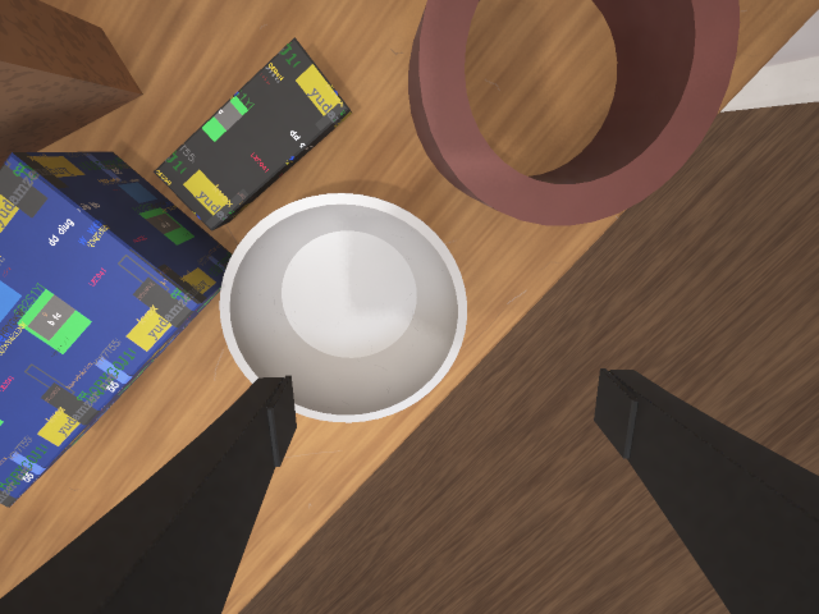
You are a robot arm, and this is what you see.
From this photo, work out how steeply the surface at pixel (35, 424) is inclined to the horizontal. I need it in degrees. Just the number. 0
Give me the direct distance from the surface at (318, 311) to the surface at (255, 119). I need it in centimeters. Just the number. 9
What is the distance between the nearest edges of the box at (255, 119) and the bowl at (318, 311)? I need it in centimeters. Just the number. 1
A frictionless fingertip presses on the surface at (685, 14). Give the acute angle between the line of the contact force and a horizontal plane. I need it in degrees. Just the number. 0
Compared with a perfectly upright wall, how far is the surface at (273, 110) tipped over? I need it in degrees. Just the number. 90
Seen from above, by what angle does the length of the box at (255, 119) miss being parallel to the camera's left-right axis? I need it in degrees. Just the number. 38
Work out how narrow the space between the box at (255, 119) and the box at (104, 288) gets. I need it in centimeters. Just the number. 1
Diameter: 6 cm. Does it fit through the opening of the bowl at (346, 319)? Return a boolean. True
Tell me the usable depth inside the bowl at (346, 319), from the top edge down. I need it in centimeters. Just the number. 3
